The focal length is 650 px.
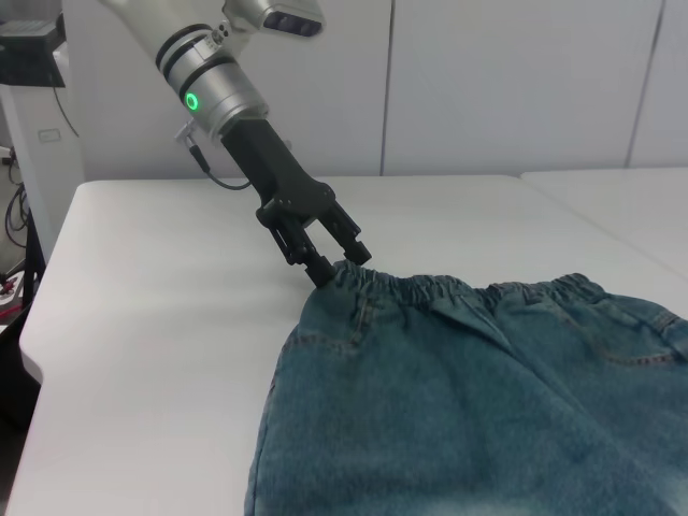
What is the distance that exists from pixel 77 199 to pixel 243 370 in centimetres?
41.9

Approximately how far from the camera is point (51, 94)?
55.84 inches

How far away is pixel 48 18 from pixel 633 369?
1.579 meters

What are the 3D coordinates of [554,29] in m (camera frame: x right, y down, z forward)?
(0.264, -0.300, 0.855)

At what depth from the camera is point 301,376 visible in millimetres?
429

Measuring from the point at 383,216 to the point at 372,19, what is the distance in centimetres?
25.3

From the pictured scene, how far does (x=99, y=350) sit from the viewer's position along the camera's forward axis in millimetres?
466

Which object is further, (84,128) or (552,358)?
(84,128)

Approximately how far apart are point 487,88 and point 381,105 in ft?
0.481

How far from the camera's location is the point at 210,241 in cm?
66.0

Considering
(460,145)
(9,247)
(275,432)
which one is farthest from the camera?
(9,247)

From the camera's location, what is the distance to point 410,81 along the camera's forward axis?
2.796ft

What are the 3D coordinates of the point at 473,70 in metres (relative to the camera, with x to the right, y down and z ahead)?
(0.161, -0.249, 0.861)

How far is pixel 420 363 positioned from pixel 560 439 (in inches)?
4.32

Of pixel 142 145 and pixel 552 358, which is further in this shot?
pixel 142 145

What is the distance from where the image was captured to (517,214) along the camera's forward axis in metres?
0.777

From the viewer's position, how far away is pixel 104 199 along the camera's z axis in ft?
2.498

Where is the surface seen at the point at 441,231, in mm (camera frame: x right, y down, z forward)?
(99, -31, 712)

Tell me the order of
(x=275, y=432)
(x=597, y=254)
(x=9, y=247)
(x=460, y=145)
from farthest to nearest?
(x=9, y=247)
(x=460, y=145)
(x=597, y=254)
(x=275, y=432)

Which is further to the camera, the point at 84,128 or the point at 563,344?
the point at 84,128

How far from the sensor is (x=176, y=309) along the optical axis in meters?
0.527

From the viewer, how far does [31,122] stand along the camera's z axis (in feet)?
4.729
